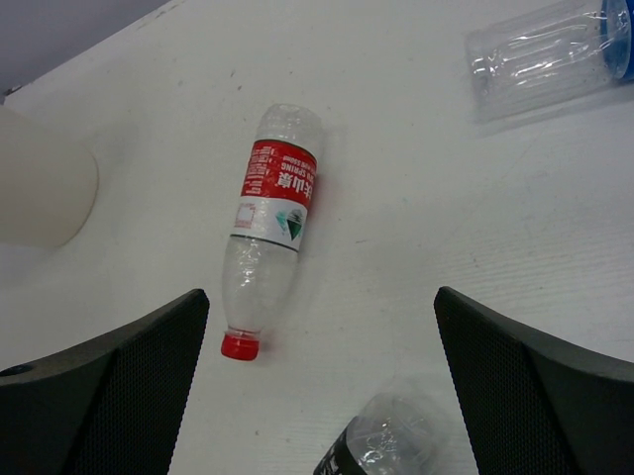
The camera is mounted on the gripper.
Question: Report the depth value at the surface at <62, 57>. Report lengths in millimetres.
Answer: roughly 701mm

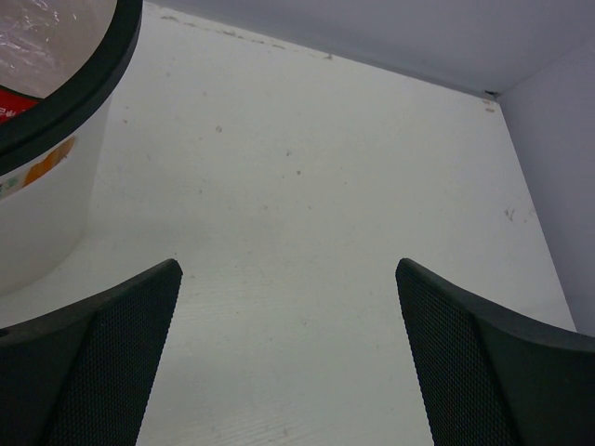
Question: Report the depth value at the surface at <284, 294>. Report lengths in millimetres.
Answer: roughly 390mm

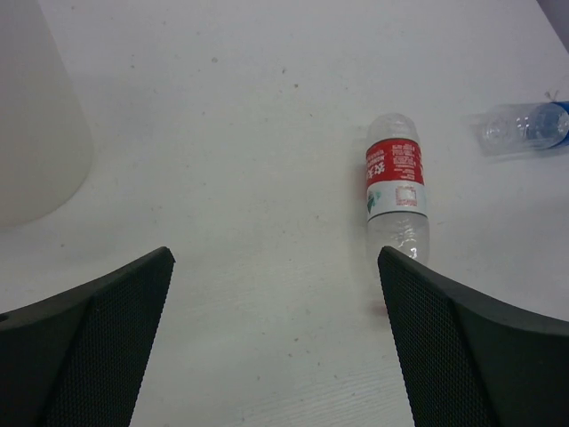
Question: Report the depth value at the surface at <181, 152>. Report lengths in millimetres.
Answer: roughly 382mm

